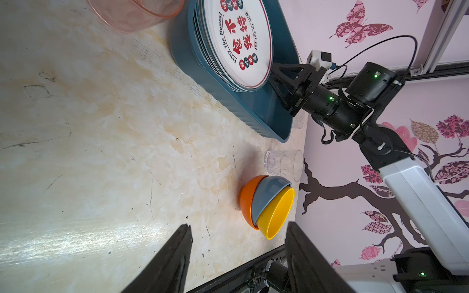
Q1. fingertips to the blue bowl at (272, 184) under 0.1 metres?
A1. nope

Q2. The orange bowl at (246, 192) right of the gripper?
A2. yep

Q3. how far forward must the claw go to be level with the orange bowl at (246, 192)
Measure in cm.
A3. 20.5 centimetres

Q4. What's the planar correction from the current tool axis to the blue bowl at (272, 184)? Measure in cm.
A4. right by 7.6 centimetres / down by 13.8 centimetres

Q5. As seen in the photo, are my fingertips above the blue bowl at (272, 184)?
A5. nope

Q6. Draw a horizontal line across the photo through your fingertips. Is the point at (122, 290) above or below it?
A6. below

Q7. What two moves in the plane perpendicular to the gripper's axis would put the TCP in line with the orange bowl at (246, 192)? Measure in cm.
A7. right by 2.4 centimetres / down by 16.6 centimetres

